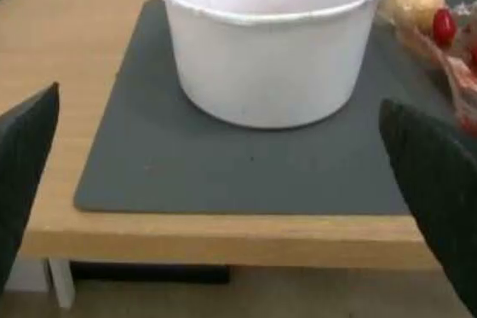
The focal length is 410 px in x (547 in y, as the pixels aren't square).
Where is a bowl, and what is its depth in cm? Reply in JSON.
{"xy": [271, 32], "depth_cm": 32.9}
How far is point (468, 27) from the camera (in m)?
0.478
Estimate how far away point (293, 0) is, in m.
0.508
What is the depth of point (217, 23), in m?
0.341
